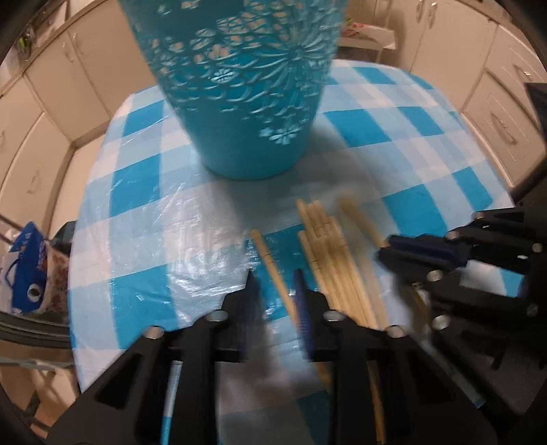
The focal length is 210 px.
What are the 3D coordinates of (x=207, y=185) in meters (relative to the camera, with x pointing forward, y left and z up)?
(0.161, 0.051, 0.029)

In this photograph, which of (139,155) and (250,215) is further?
(139,155)

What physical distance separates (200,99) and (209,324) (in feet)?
0.34

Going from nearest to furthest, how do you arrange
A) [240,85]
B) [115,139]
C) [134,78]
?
[240,85], [115,139], [134,78]

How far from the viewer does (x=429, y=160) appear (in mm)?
173

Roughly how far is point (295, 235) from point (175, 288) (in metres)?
0.09

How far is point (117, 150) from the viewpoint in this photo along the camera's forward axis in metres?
0.18

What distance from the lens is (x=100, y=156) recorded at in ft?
0.60

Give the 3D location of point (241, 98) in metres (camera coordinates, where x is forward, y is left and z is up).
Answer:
(0.089, 0.015, 0.060)

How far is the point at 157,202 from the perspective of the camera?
0.508ft

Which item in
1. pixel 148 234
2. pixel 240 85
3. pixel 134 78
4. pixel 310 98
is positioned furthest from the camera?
pixel 134 78

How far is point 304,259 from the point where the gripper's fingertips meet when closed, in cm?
2.5

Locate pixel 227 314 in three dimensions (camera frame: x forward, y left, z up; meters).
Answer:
(0.079, 0.018, -0.038)

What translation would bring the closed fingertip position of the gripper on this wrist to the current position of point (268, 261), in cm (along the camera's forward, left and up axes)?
(0.4, 0.2, 0.9)

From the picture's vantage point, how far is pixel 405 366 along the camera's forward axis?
0.158ft

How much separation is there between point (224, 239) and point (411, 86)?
37.3 centimetres

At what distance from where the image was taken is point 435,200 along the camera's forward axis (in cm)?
15.2

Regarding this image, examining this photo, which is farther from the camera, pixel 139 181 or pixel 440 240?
pixel 139 181

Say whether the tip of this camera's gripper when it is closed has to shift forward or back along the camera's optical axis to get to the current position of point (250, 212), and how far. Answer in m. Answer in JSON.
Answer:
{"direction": "forward", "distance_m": 0.020}

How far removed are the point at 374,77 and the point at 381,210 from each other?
25.1 centimetres

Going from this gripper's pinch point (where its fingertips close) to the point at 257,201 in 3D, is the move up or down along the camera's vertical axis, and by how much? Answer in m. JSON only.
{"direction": "up", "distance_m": 0.050}

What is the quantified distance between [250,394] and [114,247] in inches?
5.89

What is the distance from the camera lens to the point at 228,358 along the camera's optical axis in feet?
0.21

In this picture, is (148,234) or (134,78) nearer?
(148,234)

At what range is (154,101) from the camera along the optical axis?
222 millimetres

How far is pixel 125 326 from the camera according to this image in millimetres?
111

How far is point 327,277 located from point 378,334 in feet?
0.19
